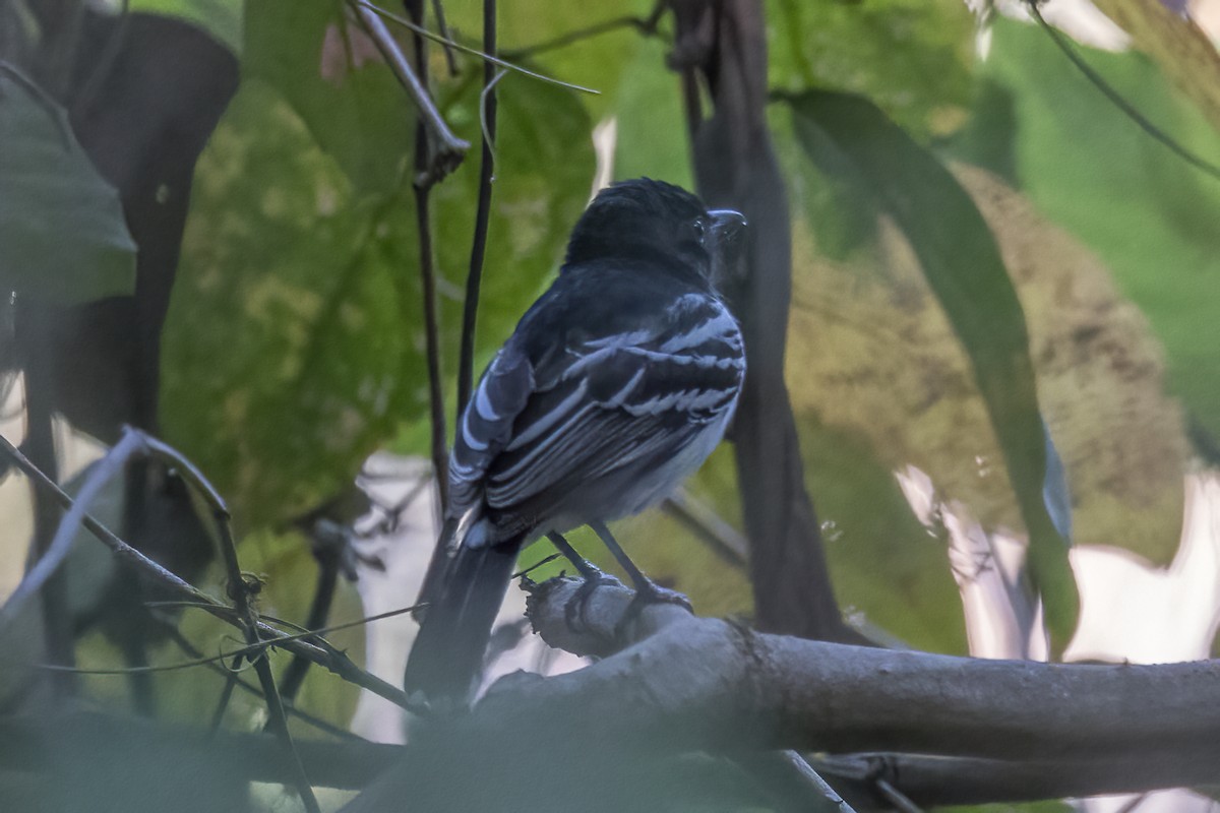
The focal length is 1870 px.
measured distance the narrow leaf @ x=965, y=306 to the thin twig @ x=244, y=649 (centimeters):
16
the bird @ x=584, y=412 - width (centimeters):
5
the bird @ x=584, y=412 camera depth (centimeters):
37
the bird @ x=584, y=412 longest visible dimension (centimeters):
11
the thin twig @ x=244, y=649 z-depth (centimeters):
36
